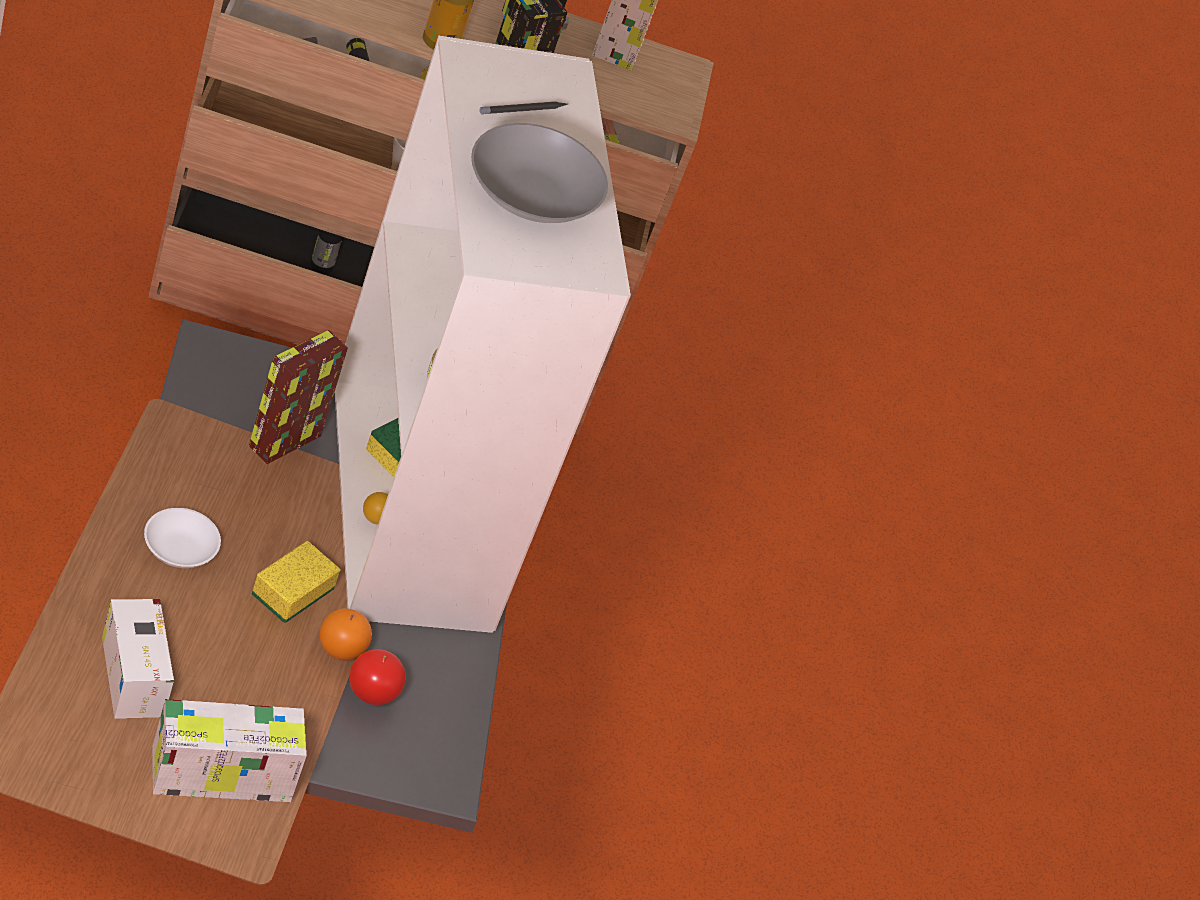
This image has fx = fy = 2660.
which one closer to camera, the sponge seen at (295, 581) or pixel (1148, 118)? Closer: the sponge seen at (295, 581)
Not the pixel distance, the real one: how far is the bowl seen at (539, 173) from the sponge seen at (295, 581)? Estimated: 0.63 m.
What is the distance between the camera and the bowl seen at (539, 173)? The depth is 3.09 m.
